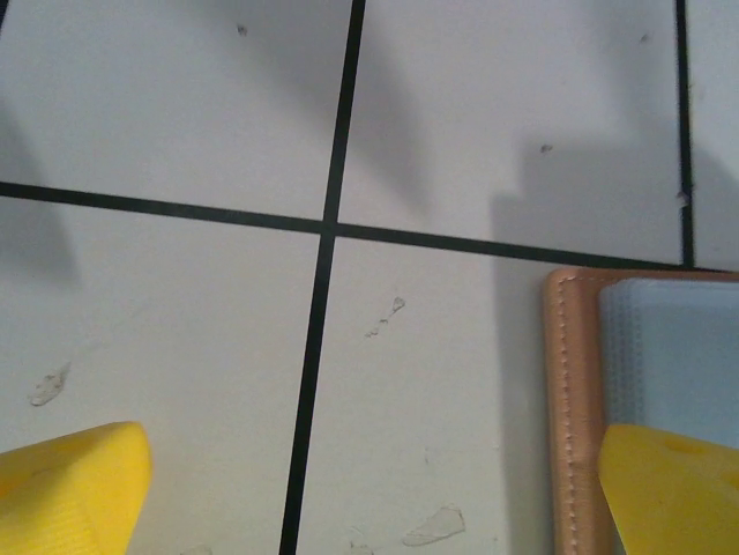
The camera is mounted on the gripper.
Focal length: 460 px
**Estimate depth: the card holder located at (647,359). I need it in mm. A rough figure will do.**
108

**Estimate depth: point (625,250). I need it in mm. A rough figure will do.**
125

**Please give distance of the card holder located at (647,359) from point (352,318). I need it in mm. A rough figure will do.**
72

**i need the depth for point (180,296)
I need it in mm. A rough figure will do.**
116

**Point (471,44) nearer to the lens than point (737,444)?**
no

**Based on this photo, what's the distance between point (21,73) and point (625,250) (mm)? A rough figure will do.**
173

**Estimate the distance between the camera and point (352,318). I need it in mm. A rough figure will do.**
117

**Is point (21,73) less than 82 millimetres away from where the picture was taken?**
no

